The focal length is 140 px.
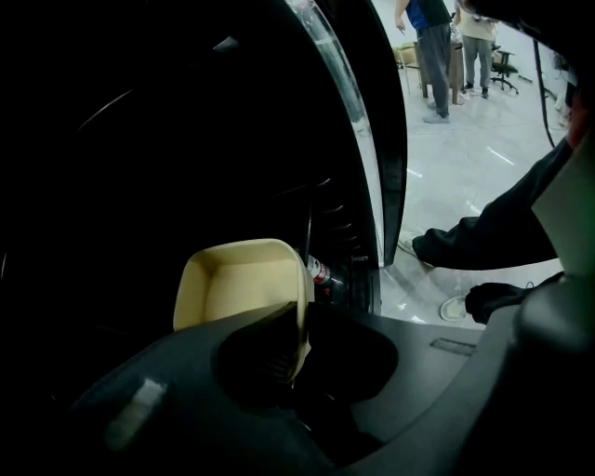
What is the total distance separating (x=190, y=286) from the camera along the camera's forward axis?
0.470 ft

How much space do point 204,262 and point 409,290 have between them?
0.822 metres

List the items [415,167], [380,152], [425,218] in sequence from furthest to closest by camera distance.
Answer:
1. [415,167]
2. [425,218]
3. [380,152]

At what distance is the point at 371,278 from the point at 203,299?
69.8cm

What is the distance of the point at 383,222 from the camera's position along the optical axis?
0.327 meters

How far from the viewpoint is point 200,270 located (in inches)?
6.06

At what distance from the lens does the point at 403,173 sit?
0.617 ft

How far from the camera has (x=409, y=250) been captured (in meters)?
0.640

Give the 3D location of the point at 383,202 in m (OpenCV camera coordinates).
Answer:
(0.171, -0.068, 0.256)

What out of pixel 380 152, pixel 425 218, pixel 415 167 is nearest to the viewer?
pixel 380 152

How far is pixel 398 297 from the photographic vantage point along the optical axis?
1.909 feet

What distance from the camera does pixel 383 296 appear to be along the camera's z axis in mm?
624

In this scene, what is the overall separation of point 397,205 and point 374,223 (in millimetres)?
73

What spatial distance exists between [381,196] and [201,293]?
33.8 cm

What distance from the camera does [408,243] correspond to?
25.93 inches

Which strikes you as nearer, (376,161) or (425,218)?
(376,161)

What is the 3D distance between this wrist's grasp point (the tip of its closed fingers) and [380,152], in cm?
20.7

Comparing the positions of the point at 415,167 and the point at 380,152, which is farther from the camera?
the point at 415,167

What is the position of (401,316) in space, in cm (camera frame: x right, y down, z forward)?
(50.0, 39.8, 54.2)

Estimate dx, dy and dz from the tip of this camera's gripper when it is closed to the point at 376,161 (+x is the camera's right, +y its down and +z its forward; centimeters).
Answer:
(10.8, -16.5, 7.0)

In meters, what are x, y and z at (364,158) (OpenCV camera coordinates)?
(0.094, -0.111, 0.176)

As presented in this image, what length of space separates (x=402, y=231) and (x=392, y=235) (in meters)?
0.443

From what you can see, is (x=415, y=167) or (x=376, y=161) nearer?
(x=376, y=161)

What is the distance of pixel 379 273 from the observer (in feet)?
2.210

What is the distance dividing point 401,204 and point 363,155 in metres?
0.162
